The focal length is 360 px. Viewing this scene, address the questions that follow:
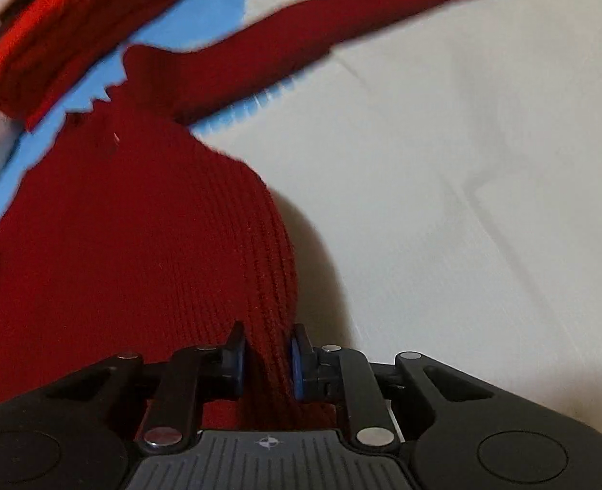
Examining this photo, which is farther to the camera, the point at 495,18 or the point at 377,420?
the point at 495,18

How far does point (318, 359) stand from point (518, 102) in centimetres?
26.6

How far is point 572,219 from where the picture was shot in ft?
0.604

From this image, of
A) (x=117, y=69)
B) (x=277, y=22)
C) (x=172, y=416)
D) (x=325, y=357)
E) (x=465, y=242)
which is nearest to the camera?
(x=172, y=416)

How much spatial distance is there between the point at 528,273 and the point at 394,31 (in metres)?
0.295

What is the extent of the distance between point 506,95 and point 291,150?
0.639 feet

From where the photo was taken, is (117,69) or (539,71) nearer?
(539,71)

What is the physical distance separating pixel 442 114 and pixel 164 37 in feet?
2.128

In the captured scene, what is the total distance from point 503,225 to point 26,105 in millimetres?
1074

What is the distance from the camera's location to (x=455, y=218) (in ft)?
0.736

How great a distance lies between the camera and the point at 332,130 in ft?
1.000

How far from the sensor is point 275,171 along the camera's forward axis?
0.997 ft

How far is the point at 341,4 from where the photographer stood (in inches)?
14.41

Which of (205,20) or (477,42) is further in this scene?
(205,20)

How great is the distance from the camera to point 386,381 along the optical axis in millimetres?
88

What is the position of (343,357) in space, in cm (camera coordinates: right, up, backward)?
(1.2, -3.0, -9.5)

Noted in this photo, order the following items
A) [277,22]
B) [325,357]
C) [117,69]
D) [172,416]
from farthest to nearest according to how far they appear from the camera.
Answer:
[117,69] → [277,22] → [325,357] → [172,416]

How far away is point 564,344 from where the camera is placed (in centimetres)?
15.7

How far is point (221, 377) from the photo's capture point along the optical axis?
9.0cm

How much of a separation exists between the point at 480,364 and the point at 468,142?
0.523 feet

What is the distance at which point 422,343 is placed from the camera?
0.637ft

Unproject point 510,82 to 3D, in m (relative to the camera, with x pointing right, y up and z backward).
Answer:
(0.182, 0.138, -0.250)

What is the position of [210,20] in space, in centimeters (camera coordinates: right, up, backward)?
(-16.5, 43.2, -58.4)
